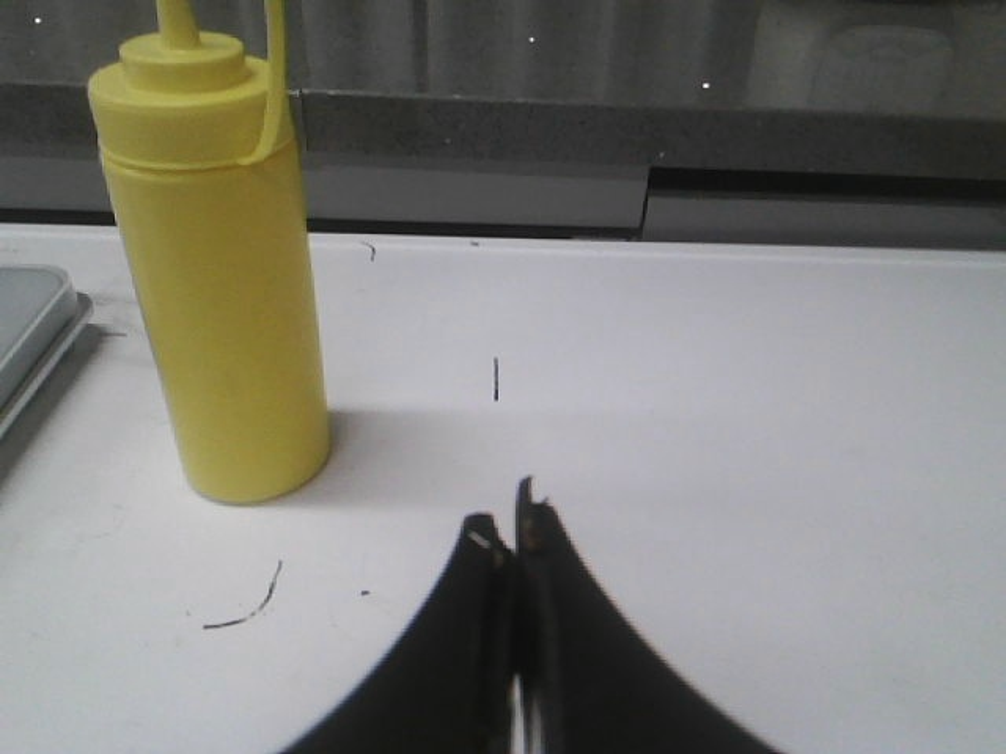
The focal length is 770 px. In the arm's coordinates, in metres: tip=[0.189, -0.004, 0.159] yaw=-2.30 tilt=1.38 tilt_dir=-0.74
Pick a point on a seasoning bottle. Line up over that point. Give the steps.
Seasoning bottle: at (220, 300)
Spot straight below the gripper: below the image
Error right in the image ~ -0.098 m
Error up in the image ~ 0.154 m
Image right, in the arm's axes = (cos(yaw), sin(yaw)) = (cos(-2.30), sin(-2.30)) = (-0.666, -0.746)
Image up, in the arm's axes = (-sin(yaw), cos(yaw)) = (0.746, -0.666)
Move = error right * image right + error up * image up = -0.098 * (-0.666, -0.746) + 0.154 * (0.746, -0.666) = (0.180, -0.029) m
Goal = tip + move = (0.189, -0.004) + (0.180, -0.029) = (0.369, -0.033) m
Length of the move = sqrt(0.180**2 + (-0.029)**2) = 0.182 m
Lined up already (within 0.02 m)? 0.182 >= 0.02, so no
